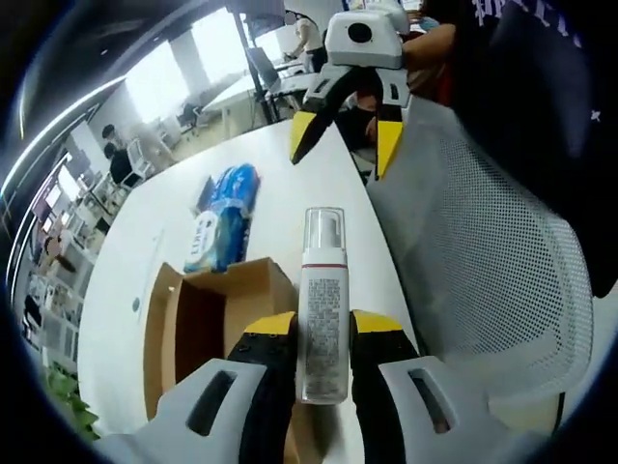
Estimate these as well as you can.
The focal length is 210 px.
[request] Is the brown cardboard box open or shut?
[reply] Open at the top
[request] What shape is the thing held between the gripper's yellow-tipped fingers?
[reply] It is a tall, slim cylinder.
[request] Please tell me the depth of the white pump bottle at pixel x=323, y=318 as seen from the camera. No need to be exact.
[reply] 10 centimeters
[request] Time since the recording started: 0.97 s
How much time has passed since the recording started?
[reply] 0.97 s
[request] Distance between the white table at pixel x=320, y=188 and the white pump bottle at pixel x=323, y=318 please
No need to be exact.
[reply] 36 centimeters
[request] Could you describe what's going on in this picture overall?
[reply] A gripper is at work over a white table in a bright office-like room, with another gripper reaching in from the far side. Desks, chairs and a few people can be seen in the background.
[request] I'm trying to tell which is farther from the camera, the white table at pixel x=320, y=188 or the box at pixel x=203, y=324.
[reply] the white table
